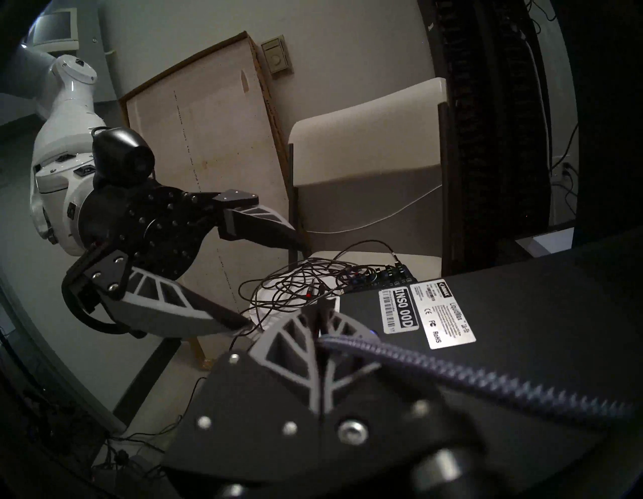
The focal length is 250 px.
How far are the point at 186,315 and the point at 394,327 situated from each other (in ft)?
0.456

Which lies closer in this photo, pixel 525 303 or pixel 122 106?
pixel 525 303

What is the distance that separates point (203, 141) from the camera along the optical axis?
84.9 cm

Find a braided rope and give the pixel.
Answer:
(452, 369)

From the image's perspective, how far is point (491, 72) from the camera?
0.628m

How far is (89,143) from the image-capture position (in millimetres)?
235

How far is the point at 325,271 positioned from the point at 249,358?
62.9 centimetres

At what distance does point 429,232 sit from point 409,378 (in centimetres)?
105.3

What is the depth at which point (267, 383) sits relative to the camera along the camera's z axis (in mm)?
66

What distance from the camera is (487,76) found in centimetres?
64.9

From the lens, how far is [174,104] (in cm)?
82.3

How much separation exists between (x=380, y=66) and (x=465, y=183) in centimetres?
51.5

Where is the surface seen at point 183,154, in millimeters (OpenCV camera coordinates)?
(-505, -337, 871)

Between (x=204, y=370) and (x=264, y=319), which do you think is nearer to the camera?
(x=264, y=319)

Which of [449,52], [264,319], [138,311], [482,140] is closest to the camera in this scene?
[138,311]

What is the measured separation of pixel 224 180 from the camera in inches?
34.48

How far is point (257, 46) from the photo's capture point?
2.596 ft

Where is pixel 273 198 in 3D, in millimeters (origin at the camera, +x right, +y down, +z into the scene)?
(-159, -163, 865)
